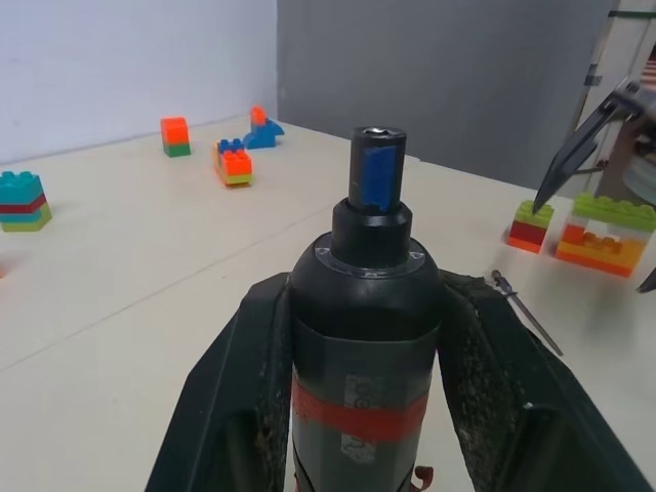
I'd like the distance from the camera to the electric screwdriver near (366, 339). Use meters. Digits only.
0.078

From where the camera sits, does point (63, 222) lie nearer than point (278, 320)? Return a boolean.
False

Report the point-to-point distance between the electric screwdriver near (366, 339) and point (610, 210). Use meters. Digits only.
0.388

